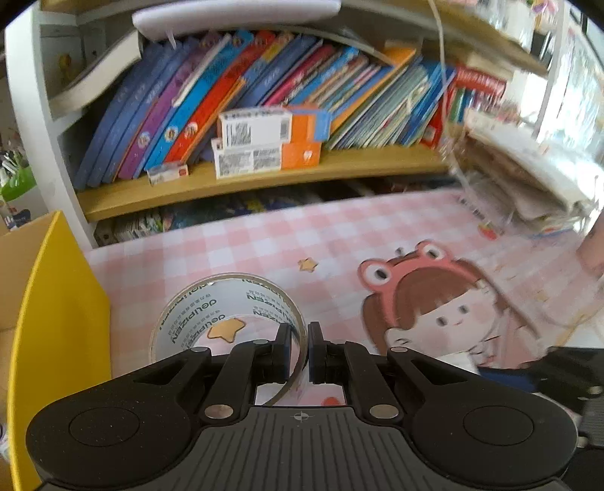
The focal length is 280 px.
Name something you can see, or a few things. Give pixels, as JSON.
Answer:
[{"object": "yellow box", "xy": [57, 321]}, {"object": "clear tape roll", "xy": [227, 314]}]

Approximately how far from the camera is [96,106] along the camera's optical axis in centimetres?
25.9

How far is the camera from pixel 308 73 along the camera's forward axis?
0.33 metres

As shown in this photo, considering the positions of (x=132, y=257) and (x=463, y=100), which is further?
(x=463, y=100)

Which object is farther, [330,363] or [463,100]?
[463,100]

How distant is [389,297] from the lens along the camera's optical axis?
0.900 ft

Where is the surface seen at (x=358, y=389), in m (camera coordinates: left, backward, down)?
(-0.015, -0.069, 0.034)

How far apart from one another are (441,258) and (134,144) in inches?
16.96

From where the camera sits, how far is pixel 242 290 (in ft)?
0.50

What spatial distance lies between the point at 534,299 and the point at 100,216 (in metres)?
0.58

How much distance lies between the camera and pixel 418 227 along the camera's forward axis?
0.36m

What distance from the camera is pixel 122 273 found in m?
0.27

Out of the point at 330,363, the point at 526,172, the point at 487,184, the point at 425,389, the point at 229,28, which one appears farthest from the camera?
the point at 487,184

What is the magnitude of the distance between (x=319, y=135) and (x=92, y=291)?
1.058 ft

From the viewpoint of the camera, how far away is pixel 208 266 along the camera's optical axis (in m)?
0.29

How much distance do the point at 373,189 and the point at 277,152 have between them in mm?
277

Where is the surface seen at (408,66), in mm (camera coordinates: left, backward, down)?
(-178, -365, -326)

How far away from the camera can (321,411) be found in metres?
0.06
